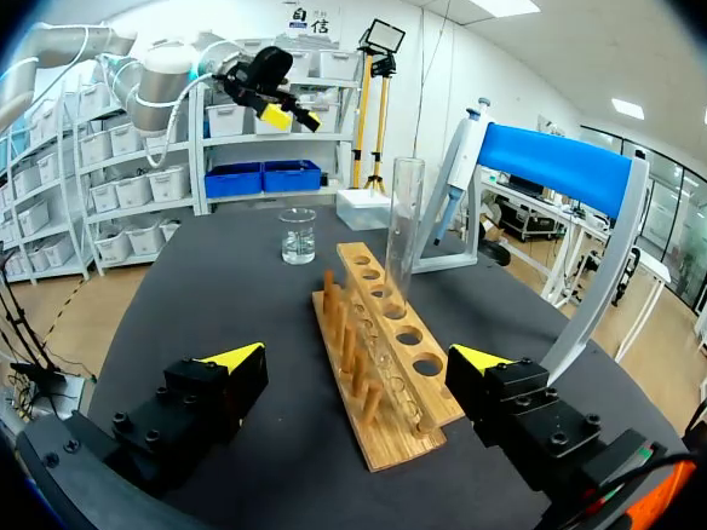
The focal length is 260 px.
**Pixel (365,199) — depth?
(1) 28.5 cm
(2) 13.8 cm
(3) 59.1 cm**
3

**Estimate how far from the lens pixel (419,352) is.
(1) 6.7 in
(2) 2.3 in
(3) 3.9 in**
1

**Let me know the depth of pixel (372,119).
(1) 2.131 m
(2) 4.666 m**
1

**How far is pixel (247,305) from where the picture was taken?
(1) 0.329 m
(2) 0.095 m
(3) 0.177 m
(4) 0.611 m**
1

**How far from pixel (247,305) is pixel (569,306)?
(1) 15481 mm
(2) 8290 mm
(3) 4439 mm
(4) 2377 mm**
4

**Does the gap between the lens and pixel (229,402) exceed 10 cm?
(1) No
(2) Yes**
1

